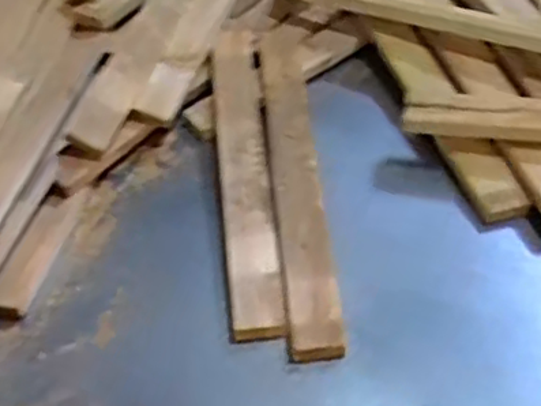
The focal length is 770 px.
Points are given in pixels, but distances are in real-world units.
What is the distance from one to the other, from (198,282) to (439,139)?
0.332m

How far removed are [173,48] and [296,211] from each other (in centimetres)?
33.9

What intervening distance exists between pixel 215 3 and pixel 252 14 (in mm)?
59

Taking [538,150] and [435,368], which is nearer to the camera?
[435,368]

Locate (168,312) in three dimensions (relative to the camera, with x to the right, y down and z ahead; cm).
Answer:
(-10.5, 11.3, 79.9)

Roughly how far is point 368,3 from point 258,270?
1.596 feet

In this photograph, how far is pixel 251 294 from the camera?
781mm

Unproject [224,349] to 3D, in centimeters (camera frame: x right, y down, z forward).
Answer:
(-4.5, 14.4, 76.0)

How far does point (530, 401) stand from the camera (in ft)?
2.362

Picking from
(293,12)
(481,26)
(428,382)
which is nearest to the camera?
(428,382)

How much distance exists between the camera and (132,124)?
1.003 m

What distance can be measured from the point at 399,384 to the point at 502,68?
1.585ft

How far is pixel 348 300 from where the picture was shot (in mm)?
774

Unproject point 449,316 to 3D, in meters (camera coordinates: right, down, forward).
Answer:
(0.183, 0.116, 0.789)

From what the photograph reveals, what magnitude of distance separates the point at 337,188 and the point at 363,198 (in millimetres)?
33

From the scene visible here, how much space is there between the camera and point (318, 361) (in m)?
0.740

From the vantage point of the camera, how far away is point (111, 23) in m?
1.072

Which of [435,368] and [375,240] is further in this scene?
[375,240]

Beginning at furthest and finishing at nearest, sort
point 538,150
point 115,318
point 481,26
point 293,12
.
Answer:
point 293,12 > point 481,26 > point 538,150 > point 115,318

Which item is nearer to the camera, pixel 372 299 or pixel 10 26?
pixel 372 299

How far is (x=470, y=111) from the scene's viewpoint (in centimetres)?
91.0

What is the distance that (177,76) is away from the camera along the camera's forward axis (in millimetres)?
1008

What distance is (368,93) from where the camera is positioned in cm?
104.9
